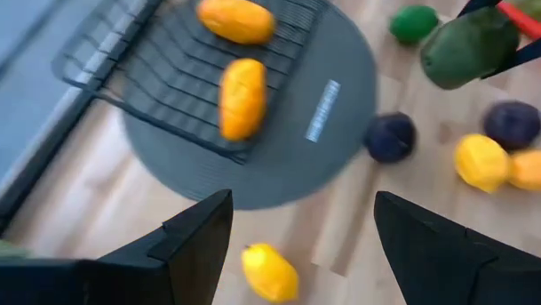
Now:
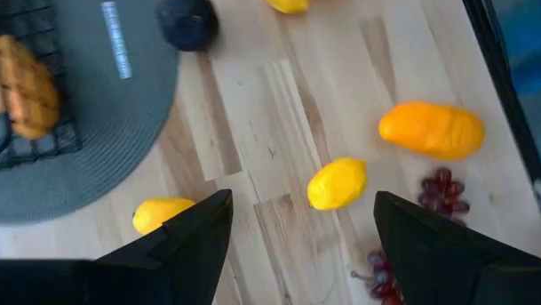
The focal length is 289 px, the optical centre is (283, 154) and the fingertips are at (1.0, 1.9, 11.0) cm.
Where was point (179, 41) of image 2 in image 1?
[375, 148]
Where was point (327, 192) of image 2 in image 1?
out of view
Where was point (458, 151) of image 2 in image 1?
out of view
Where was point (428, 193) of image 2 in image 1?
out of view
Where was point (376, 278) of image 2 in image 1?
out of view
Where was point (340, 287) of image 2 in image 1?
out of view
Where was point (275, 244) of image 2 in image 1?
out of view
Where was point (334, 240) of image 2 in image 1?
out of view
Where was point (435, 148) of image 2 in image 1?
out of view
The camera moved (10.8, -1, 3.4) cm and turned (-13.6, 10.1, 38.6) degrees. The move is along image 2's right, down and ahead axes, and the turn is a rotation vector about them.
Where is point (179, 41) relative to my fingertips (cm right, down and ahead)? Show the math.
In image 1: (375, 148)
Lens distortion: small
Without the rotation = (375, 148) rotated by (13.6, -10.1, -38.6) degrees = (282, 43)
Parallax in x = 282 − 179 = 103 px
Pixels from centre = 282 − 283 = -1 px
Depth = (focal length × move right − pixels from centre × move ahead) ÷ parallax = (289 × 10.8 − (-1) × 3.4) ÷ 103 = (3121.2 − (-3.4)) ÷ 103 = 3124.6 ÷ 103 = 30.3 cm
Right of the camera ≈ -11.0 cm
Down from the camera ≈ -12.0 cm
From the fingertips = (right, down, depth) − fingertips = (-11.0, -12.0, 30.3) − (1.0, 1.9, 11.0) = (-12.0, -13.9, 19.3) cm
Would the fingertips close on that exact spot? no
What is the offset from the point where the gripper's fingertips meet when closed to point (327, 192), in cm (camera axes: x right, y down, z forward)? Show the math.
In image 1: out of view, so can't triangulate
Depth ≈ 28.5 cm
Right of the camera = (x − centre x) × depth ÷ focal length = (327 − 283) × 28.5 ÷ 289 = 4.3 cm
Down from the camera = (y − centre y) × depth ÷ focal length = (192 − 154) × 28.5 ÷ 289 = 3.7 cm
From the fingertips = (right, down, depth) − fingertips = (4.3, 3.7, 28.5) − (1.0, 1.9, 11.0) = (3.3, 1.8, 17.5) cm
Would the fingertips close on that exact spot? no
